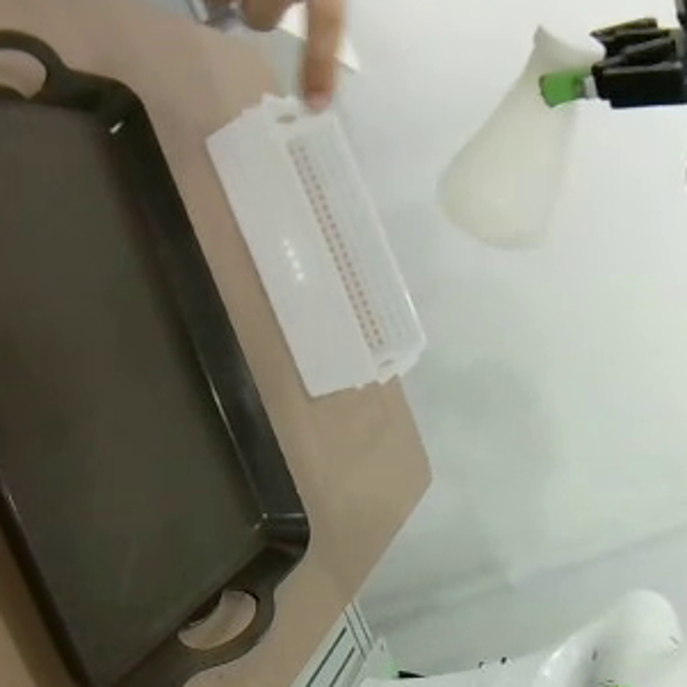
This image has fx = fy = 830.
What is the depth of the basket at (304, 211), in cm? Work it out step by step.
True size ≈ 27.3 cm
Opposite edges: (261, 104), (374, 381)
Size in the image = √((374 - 261)² + (381 - 104)²) = 299 px
Depth = focal length · true size / size in the image = 830 · 27.3 / 299 = 75.8 cm
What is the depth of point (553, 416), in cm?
170.5
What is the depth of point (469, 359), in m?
1.695
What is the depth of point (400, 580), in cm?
191.9
